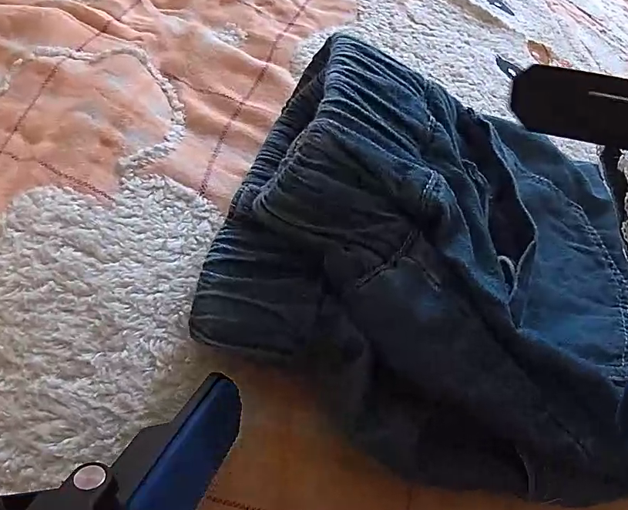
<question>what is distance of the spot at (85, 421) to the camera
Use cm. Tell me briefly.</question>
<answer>11.3cm.</answer>
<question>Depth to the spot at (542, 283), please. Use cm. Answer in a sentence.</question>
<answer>I'd say 17.3cm.</answer>
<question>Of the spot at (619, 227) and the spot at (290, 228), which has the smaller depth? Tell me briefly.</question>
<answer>the spot at (290, 228)</answer>
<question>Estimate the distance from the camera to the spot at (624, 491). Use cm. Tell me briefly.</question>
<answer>Approximately 13.1cm.</answer>
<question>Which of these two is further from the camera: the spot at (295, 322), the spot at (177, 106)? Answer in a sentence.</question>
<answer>The spot at (177, 106) is the farther one.</answer>
